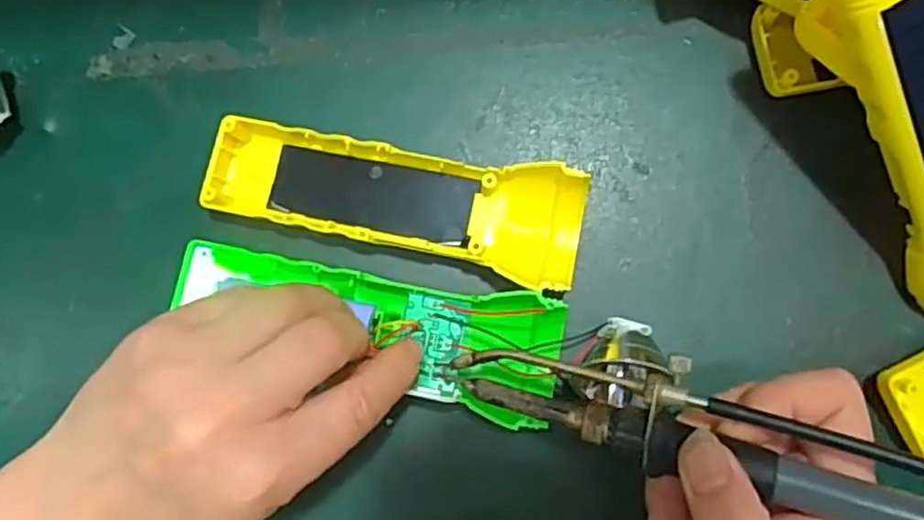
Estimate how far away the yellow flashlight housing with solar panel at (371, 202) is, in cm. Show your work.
Opposite edges: (207, 163), (580, 232)
True span ≈ 16.6 cm
Apparent span = sqrt((580 - 207)^2 + (232 - 163)^2) = 379 px
Focal length ≈ 720 px
Distance = focal length * true span / apparent span = 720 * 16.6 / 379 = 31.5 cm
